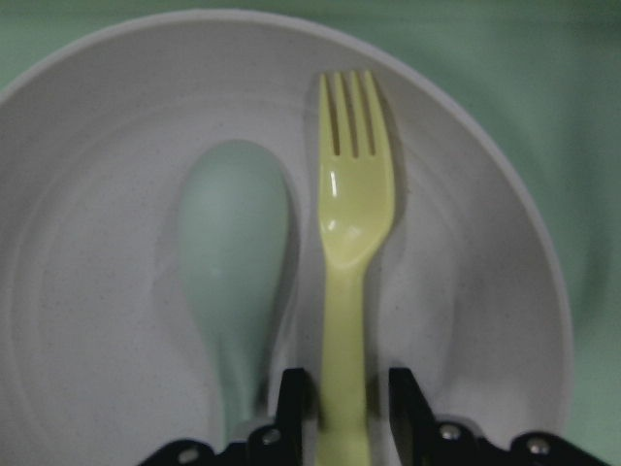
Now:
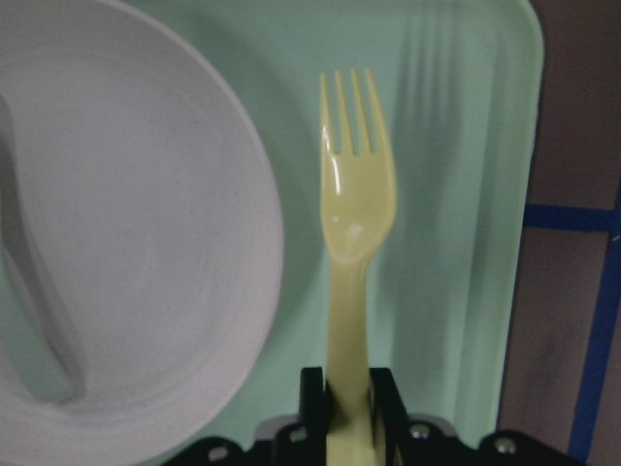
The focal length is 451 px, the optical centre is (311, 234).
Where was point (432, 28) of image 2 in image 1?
out of view
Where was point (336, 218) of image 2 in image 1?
moved
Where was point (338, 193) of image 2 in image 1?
moved
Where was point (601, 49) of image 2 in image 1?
out of view
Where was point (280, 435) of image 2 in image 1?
on the gripper
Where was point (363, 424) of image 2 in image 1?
moved
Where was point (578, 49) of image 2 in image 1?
out of view
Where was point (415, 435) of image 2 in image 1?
on the gripper
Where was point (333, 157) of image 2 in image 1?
moved
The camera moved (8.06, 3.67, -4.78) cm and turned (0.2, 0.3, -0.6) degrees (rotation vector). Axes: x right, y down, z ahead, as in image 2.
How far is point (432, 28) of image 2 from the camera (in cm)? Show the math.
Match in image 1: out of view, so can't triangulate
Depth: about 18.6 cm
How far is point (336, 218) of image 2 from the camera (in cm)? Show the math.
Match in image 1: it moved, so can't triangulate
Depth: about 15.5 cm
